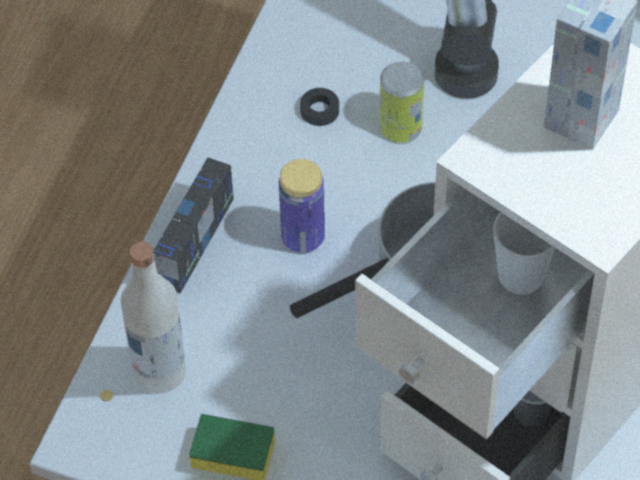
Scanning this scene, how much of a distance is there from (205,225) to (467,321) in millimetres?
587

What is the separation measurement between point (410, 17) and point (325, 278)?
511 millimetres

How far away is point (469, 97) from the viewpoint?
128.53 inches

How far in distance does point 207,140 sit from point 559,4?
611 mm

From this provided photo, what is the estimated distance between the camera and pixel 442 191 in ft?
8.507

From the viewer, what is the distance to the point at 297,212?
3.025 m

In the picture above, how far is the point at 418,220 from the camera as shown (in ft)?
10.272

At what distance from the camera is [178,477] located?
290.9 centimetres

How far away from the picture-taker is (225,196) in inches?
123.04

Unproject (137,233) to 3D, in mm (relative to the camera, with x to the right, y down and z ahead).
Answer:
(-342, -12, 3992)

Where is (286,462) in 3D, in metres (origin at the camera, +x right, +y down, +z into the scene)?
(-0.046, 0.305, 2.920)

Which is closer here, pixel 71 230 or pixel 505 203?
pixel 505 203

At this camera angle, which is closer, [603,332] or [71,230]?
[603,332]

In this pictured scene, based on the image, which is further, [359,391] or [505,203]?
[359,391]

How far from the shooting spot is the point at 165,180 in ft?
13.320

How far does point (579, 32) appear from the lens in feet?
7.905

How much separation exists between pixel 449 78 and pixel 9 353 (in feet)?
3.496

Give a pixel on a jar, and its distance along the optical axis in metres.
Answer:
[302, 205], 3.010 metres

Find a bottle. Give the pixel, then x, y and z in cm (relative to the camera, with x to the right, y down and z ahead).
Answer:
(152, 325), at (-22.3, 11.4, 283.6)
